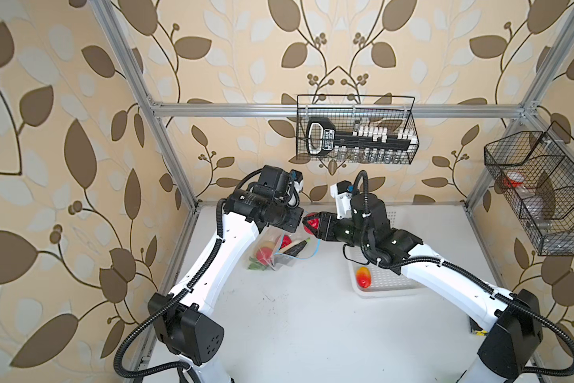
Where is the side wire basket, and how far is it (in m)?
(543, 181), 0.820 m
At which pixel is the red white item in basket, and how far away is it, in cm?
(515, 179), 81.7 cm
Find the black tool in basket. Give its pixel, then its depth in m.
(364, 144), 0.844 m
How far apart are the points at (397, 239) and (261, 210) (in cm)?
27.7
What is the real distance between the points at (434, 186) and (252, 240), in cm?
92.3
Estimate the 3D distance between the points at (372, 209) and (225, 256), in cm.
28.6
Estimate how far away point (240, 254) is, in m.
0.53
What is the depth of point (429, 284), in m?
0.53
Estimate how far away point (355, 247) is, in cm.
62.5
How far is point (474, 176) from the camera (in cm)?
114.9
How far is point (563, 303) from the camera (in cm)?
81.3
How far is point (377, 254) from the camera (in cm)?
58.1
